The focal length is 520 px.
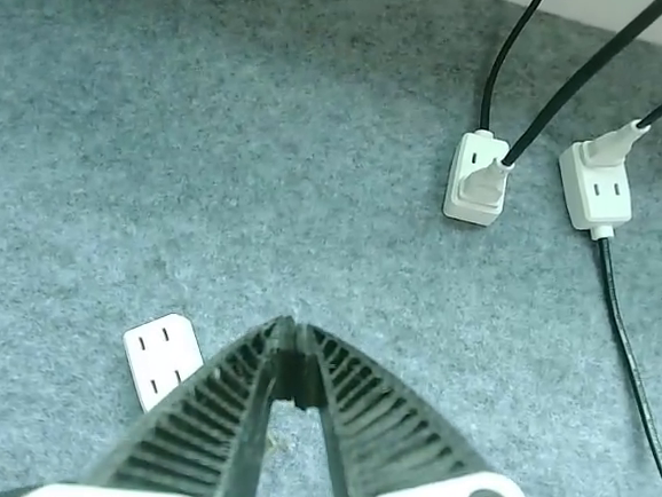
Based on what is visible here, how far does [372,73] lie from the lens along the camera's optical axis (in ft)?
1.004

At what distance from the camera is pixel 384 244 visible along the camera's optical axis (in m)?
0.276

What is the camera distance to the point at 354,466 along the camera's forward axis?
85mm

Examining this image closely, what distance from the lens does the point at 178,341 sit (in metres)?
0.239

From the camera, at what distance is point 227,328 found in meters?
0.259

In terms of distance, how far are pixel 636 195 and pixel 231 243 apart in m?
0.228

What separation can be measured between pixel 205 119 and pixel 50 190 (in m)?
0.089

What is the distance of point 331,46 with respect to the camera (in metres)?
0.310

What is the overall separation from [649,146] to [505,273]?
0.123 metres

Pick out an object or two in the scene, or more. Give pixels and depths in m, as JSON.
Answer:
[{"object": "free white outlet socket", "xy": [164, 361], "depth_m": 0.236}]

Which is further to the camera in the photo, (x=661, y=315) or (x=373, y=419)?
(x=661, y=315)

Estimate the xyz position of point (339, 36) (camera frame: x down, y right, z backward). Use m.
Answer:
(-0.129, 0.005, -0.312)

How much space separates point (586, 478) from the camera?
0.250 metres

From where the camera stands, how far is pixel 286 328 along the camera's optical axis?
0.125 meters

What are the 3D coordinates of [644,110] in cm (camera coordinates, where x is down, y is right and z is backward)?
(-8.4, 19.0, -31.0)

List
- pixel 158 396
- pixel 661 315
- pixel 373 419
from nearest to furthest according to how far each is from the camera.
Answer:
pixel 373 419 < pixel 158 396 < pixel 661 315

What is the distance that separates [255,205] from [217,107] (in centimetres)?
6.4
